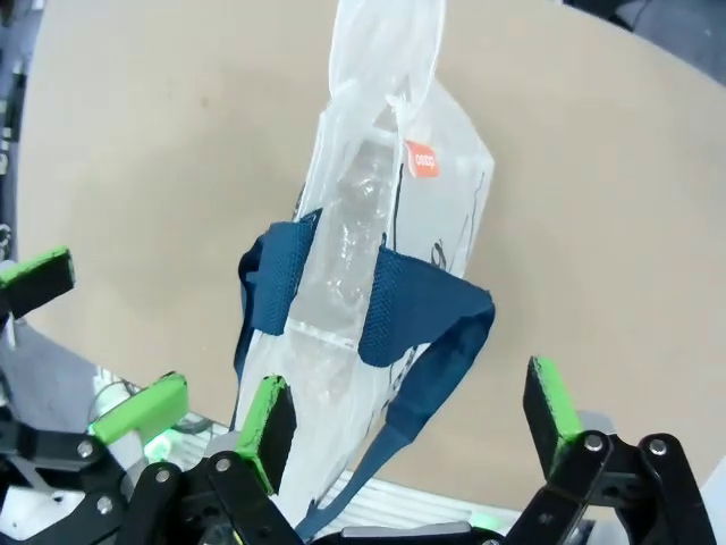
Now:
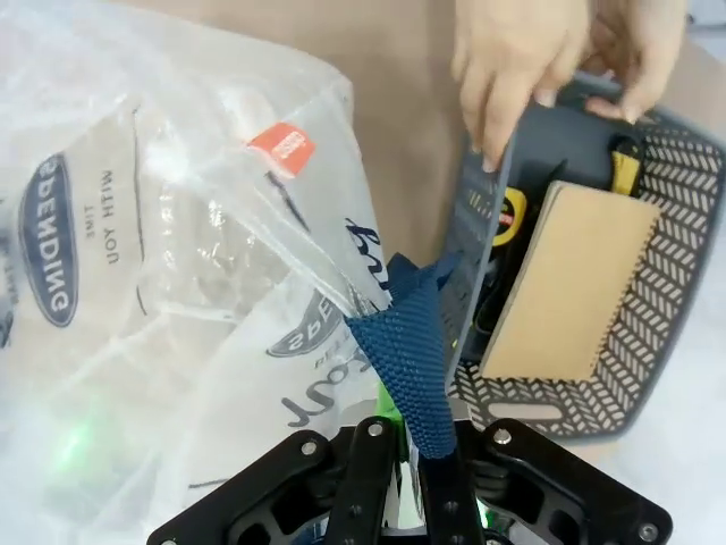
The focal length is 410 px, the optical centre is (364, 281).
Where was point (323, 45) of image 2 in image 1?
[497, 125]
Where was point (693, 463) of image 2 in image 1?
out of view
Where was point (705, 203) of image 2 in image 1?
out of view
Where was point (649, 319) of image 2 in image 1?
out of view
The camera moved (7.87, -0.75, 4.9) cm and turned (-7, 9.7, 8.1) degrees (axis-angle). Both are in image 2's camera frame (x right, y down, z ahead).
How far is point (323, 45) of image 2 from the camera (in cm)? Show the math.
Same point in image 1: (497, 125)
Lens distortion: too large to triangulate
Estimated depth ~ 31.8 cm
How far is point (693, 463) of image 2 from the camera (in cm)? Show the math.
Same point in image 1: out of view, so can't triangulate
Estimated depth ~ 42.2 cm
